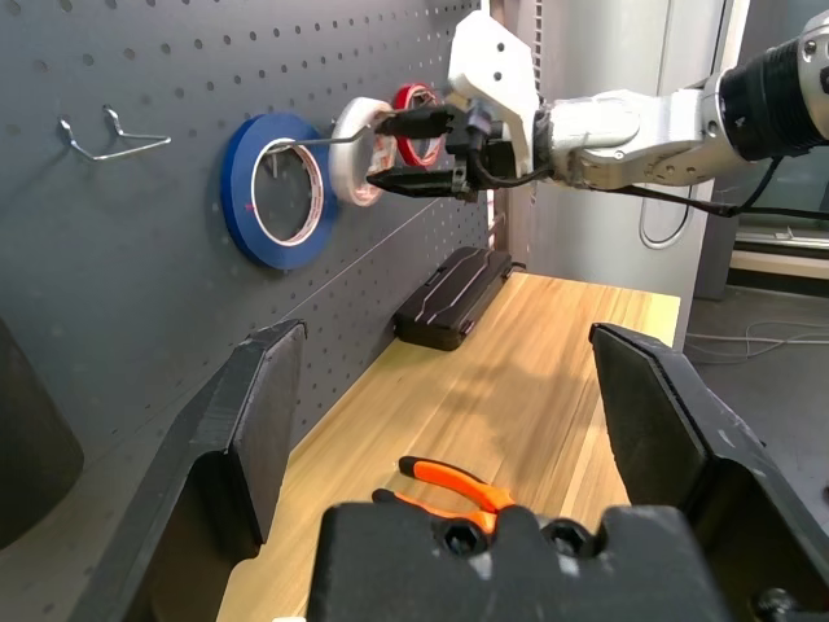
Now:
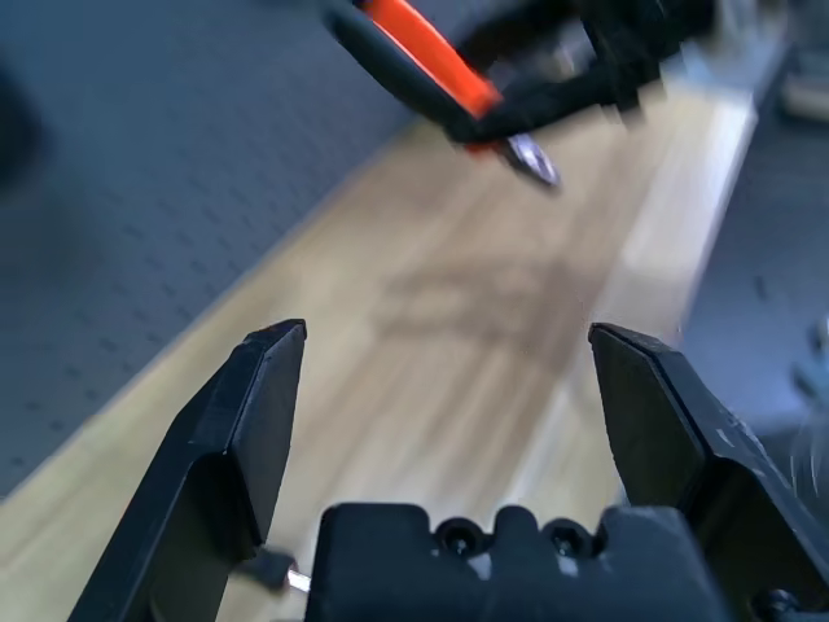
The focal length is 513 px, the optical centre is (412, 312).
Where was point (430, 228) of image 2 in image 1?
[397, 440]
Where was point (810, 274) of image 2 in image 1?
[792, 415]
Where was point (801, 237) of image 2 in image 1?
[774, 379]
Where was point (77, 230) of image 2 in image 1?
[70, 499]
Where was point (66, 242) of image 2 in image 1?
[59, 512]
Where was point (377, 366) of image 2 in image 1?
hidden
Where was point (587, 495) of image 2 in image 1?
out of view
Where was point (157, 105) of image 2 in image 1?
[147, 381]
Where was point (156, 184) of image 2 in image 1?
[143, 445]
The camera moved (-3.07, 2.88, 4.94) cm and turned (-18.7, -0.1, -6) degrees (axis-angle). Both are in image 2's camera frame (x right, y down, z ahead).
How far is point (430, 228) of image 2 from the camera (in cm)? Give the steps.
Same point in image 1: (397, 440)
Lens distortion: small
With the camera's turn undone = (397, 440) rotated by (18.7, 0.1, 6) degrees = (394, 268)
Shift in y = 268 - 228 = 40 px
Pixels from centre = 268 - 312 = -44 px
Depth = (focal length * move down - pixels from centre * move ahead) / shift = (513 * 2.88 - (-44) * 4.94) / 40 = (1477.44 - (-217.36)) / 40 = 1694.8 / 40 = 42.4 cm
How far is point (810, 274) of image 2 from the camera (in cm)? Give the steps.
Same point in image 1: (792, 415)
Lens distortion: small
With the camera's turn undone = (792, 415) rotated by (18.7, 0.1, 6) degrees = (781, 285)
Shift in x = 781 - 810 = -29 px
Pixels from centre = 781 - 412 = 369 px
Depth = (focal length * move right - pixels from centre * move ahead) / shift = (513 * (-3.07) - 369 * 4.94) / (-29) = (-1574.91 - 1822.86) / (-29) = -3397.77 / (-29) = 117.2 cm
